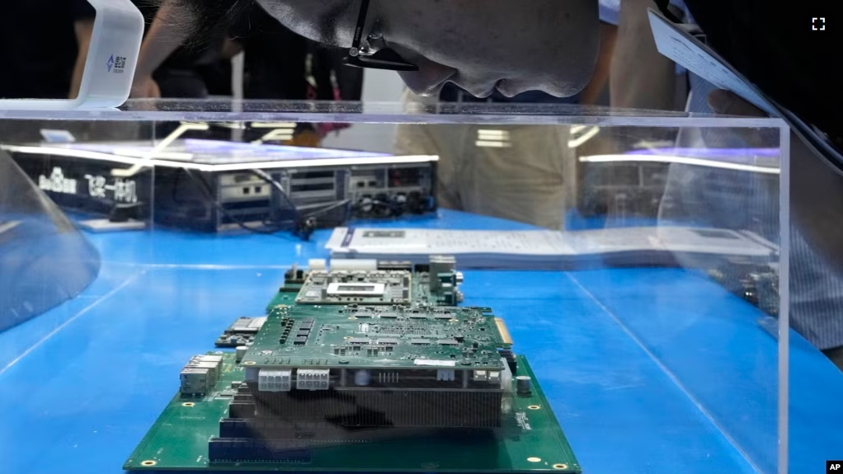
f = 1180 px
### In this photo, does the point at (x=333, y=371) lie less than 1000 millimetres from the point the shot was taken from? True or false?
True.

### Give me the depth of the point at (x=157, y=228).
Estimated at 1190 millimetres.

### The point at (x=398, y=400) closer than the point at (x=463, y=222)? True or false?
True.

